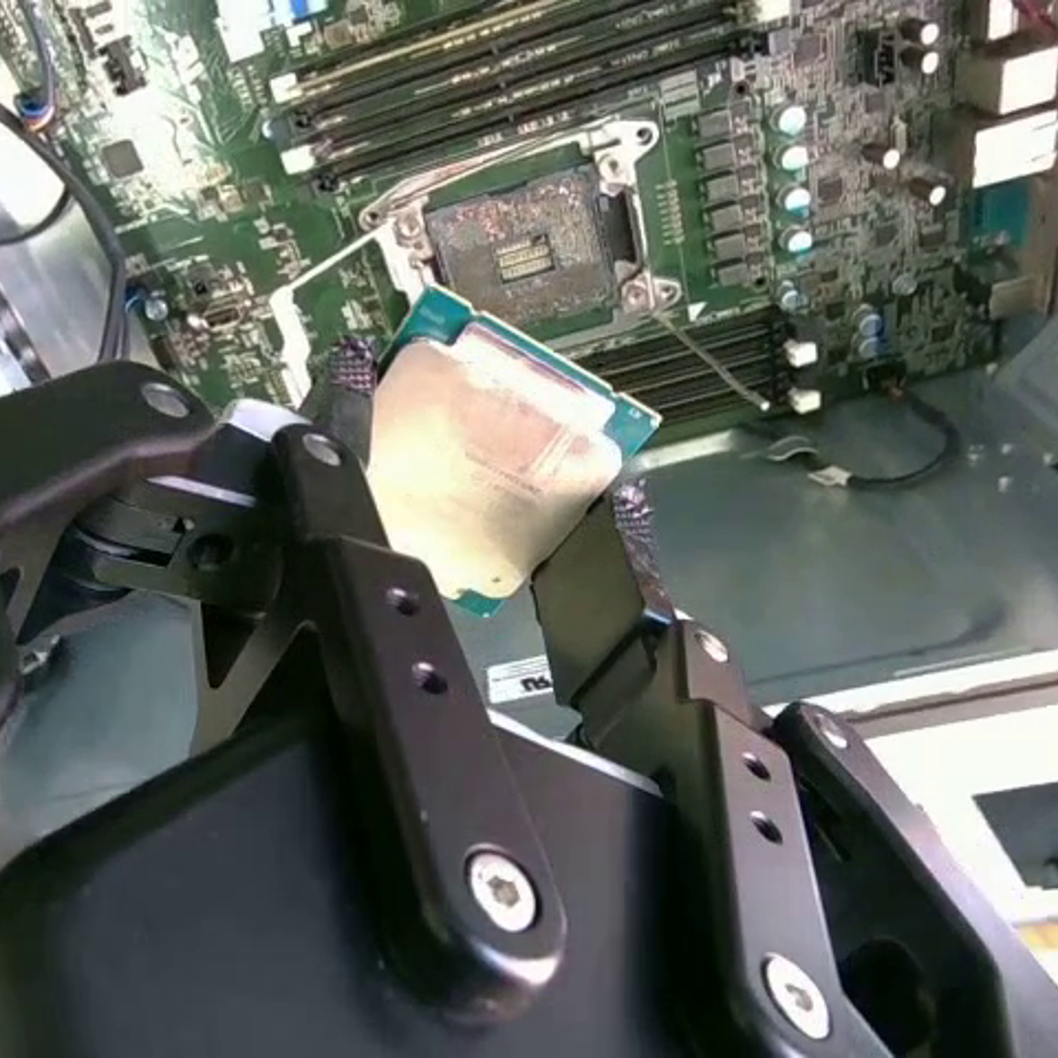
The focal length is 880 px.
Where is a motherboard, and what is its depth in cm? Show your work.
Location: (772, 188)
Edge pixels: (113, 213), (1026, 213)
Size in pixels = 1026 − 113 = 913 px
Actual size ≈ 30.7 cm
Distance from the camera = focal length × actual size ÷ size in pixels = 880 × 30.7 ÷ 913 = 29.6 cm
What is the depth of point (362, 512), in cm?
10.2
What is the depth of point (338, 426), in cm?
12.5
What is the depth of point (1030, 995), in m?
0.082
